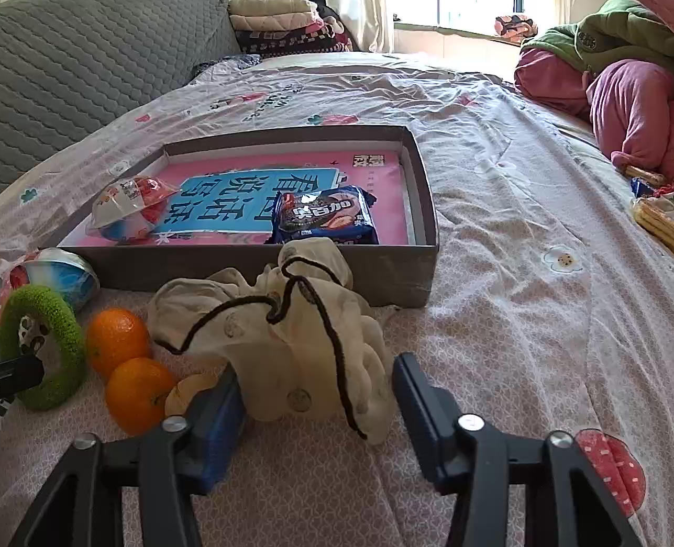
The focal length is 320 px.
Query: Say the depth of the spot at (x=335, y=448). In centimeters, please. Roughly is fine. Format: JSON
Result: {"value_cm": 11}
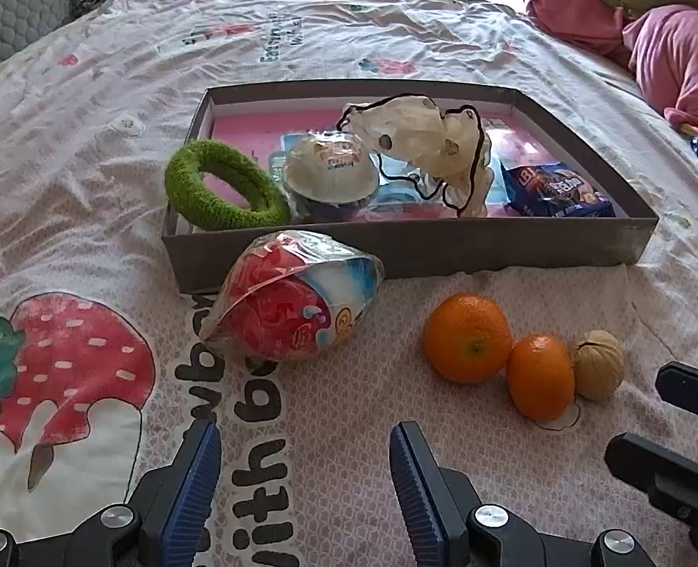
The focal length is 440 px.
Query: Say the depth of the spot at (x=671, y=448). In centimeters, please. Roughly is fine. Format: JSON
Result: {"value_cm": 16}
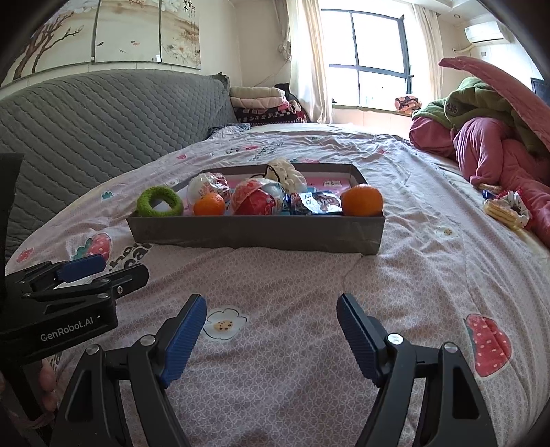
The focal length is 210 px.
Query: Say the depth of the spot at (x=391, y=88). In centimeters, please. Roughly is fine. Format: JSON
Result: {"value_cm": 232}
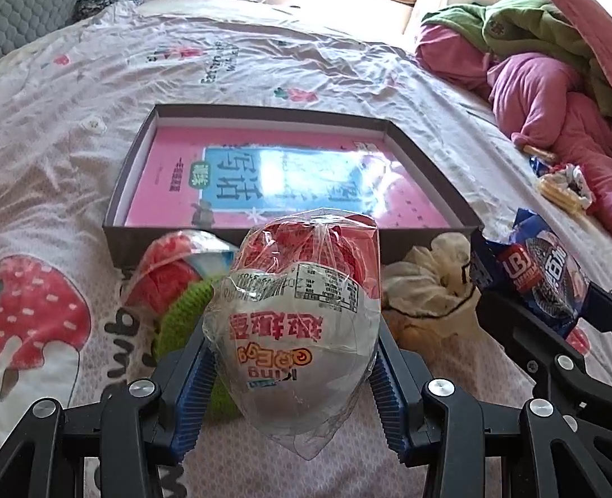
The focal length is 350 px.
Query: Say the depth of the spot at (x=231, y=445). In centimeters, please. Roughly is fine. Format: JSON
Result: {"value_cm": 15}
